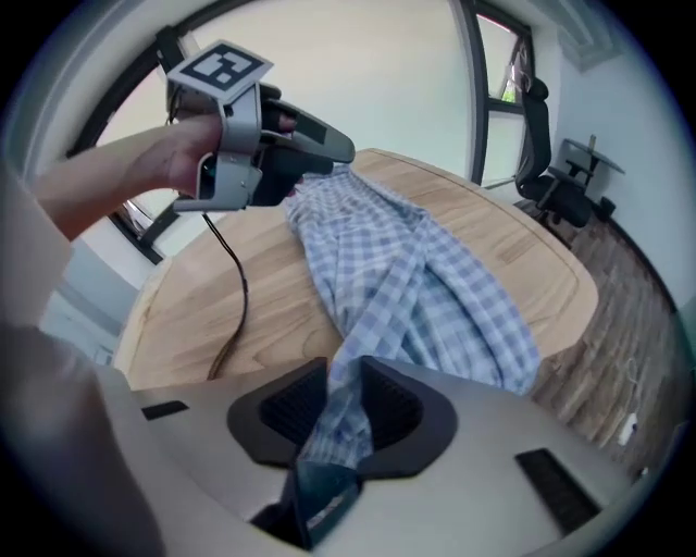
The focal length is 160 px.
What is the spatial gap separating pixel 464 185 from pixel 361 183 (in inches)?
8.32

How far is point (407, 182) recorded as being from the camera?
307 mm

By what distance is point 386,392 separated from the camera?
0.246 ft

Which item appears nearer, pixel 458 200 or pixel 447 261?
pixel 447 261

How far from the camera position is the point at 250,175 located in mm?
118

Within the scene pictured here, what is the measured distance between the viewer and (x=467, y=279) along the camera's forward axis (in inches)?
5.96

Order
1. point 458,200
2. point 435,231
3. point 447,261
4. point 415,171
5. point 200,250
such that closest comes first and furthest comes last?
point 447,261 → point 435,231 → point 458,200 → point 415,171 → point 200,250

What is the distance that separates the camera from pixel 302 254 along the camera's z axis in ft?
0.822

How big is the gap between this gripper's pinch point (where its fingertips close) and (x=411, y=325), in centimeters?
7.3

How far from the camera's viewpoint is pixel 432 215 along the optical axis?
0.222 meters

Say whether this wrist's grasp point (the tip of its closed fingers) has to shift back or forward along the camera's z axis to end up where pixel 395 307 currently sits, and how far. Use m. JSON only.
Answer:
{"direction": "forward", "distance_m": 0.024}

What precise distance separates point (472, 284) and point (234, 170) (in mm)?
246

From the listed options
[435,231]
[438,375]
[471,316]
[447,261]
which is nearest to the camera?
[438,375]

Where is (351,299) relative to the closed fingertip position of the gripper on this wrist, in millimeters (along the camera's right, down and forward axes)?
(14, -31, 44)

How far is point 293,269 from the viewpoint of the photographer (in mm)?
236

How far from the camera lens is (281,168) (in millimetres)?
145

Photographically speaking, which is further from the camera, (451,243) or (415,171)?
(415,171)

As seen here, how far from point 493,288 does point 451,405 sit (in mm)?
148

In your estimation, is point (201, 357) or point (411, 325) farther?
point (201, 357)

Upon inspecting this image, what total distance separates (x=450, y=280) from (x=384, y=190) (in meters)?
0.218

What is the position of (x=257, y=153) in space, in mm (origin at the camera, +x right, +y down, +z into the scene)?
(-81, -114, 122)

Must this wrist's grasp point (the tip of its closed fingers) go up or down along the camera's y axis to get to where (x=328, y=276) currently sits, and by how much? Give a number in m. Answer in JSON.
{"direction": "up", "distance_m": 0.052}

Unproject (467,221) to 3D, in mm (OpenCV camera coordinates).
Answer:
(178, -79, 198)

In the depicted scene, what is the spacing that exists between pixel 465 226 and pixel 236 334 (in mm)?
346

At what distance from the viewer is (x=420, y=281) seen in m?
0.150

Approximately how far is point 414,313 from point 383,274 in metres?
0.048

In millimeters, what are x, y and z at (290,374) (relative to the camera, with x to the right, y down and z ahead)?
(-29, 54, 80)
